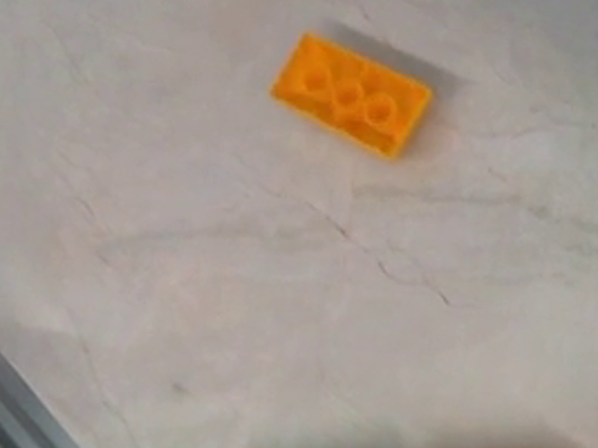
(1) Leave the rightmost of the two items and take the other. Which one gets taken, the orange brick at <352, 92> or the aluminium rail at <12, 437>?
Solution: the aluminium rail
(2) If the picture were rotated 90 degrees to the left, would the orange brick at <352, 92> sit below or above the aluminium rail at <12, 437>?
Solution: above
